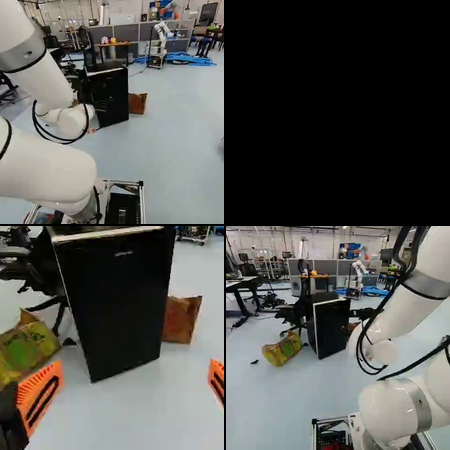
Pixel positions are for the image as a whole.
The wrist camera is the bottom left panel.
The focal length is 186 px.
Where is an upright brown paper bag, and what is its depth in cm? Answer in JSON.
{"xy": [180, 320], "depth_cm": 126.7}
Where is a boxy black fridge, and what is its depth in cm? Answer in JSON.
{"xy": [114, 297], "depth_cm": 78.6}
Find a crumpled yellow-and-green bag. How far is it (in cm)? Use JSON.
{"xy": [18, 351], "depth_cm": 108.7}
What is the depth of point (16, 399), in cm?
12.2
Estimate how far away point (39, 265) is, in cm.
107.0
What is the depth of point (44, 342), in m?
1.177
